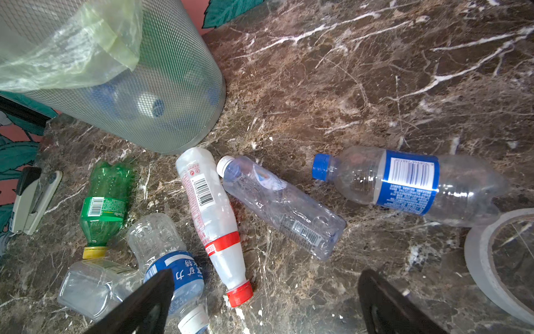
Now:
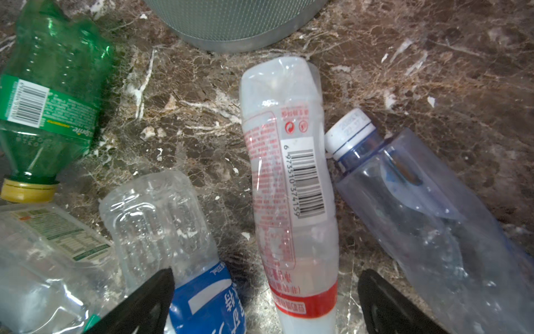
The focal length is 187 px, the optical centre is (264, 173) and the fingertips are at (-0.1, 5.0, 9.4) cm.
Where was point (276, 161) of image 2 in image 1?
[190, 187]
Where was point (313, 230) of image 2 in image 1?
[208, 208]
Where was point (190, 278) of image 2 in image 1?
[166, 253]
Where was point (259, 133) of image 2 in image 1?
[183, 180]
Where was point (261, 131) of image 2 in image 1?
[183, 178]
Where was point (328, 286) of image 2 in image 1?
[225, 233]
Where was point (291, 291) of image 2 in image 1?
[207, 241]
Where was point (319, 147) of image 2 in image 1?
[210, 176]
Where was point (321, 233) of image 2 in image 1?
[212, 209]
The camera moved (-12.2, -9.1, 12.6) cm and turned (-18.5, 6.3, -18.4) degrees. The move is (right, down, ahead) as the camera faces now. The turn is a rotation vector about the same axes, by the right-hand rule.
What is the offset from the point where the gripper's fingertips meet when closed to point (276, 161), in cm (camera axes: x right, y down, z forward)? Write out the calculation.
In image 1: (190, 187)
Lens distortion: small
With the camera's turn undone = (190, 187) rotated by (18.5, -6.3, 18.4) degrees = (170, 95)
Parallax in x = 170 - 276 = -106 px
Pixels from centre = 170 - 264 = -94 px
Depth = (focal length * move right - pixels from centre * move ahead) / parallax = (187 * (-12.2) - (-94) * 12.6) / (-106) = (-2281.4 - (-1184.4)) / (-106) = -1097 / (-106) = 10.3 cm
Right of the camera = (x - centre x) * depth / focal length = (276 - 264) * 10.3 / 187 = 0.7 cm
Down from the camera = (y - centre y) * depth / focal length = (161 - 173) * 10.3 / 187 = -0.7 cm
Offset = (right, down, depth) - fingertips = (0.7, -0.7, 10.3) - (-0.1, 5.0, 9.4) = (0.8, -5.7, 0.9) cm
Is that point where the fingertips would close? no
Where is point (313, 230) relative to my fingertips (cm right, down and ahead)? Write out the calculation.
In image 1: (208, 208)
Lens distortion: small
With the camera's turn undone = (208, 208) rotated by (18.5, -6.3, 18.4) degrees = (186, 124)
Parallax in x = 186 - 313 = -127 px
Pixels from centre = 186 - 264 = -78 px
Depth = (focal length * move right - pixels from centre * move ahead) / parallax = (187 * (-12.2) - (-78) * 12.6) / (-127) = (-2281.4 - (-982.8)) / (-127) = -1298.6 / (-127) = 10.2 cm
Right of the camera ≈ 2.7 cm
Down from the camera ≈ 2.9 cm
Offset = (right, down, depth) - fingertips = (2.7, 2.9, 10.2) - (-0.1, 5.0, 9.4) = (2.8, -2.1, 0.8) cm
Is that point where the fingertips would close? no
